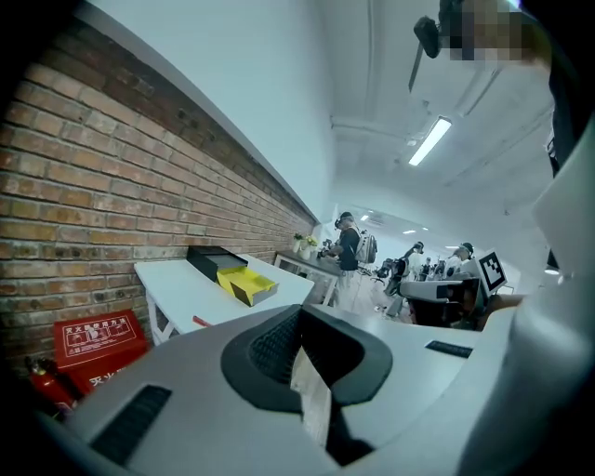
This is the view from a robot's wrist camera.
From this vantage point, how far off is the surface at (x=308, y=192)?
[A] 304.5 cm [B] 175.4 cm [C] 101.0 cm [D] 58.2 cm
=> B
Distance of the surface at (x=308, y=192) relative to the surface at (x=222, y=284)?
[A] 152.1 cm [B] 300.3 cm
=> A
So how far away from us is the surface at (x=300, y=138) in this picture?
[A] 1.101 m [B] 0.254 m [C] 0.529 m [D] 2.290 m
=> A
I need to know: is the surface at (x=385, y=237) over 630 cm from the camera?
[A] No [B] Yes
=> A
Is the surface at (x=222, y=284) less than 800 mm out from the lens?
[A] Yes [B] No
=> A
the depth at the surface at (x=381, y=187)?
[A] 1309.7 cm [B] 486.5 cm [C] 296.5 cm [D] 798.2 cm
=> C
